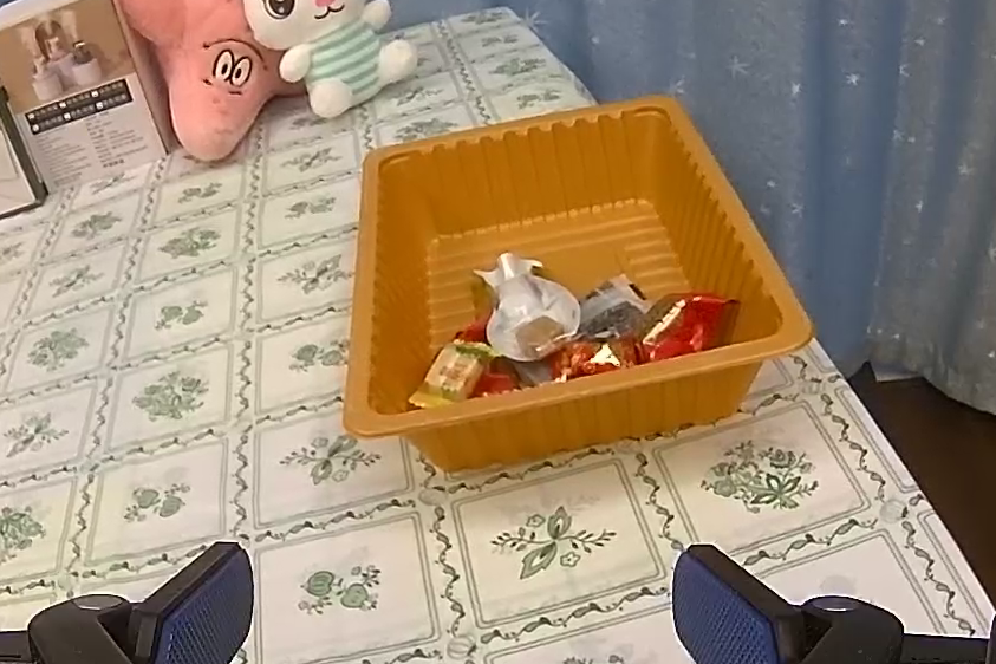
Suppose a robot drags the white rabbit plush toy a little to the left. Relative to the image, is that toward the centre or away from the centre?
away from the centre
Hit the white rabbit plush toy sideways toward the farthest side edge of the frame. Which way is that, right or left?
right
